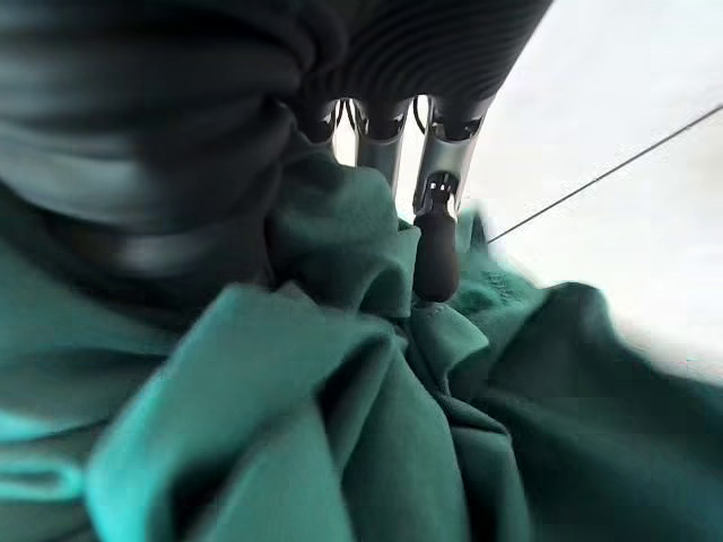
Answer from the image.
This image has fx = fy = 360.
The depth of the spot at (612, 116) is 47.1 cm.
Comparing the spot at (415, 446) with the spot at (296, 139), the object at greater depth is the spot at (296, 139).
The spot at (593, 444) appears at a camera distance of 9.2 cm.
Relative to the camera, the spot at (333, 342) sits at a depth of 7.0 cm.
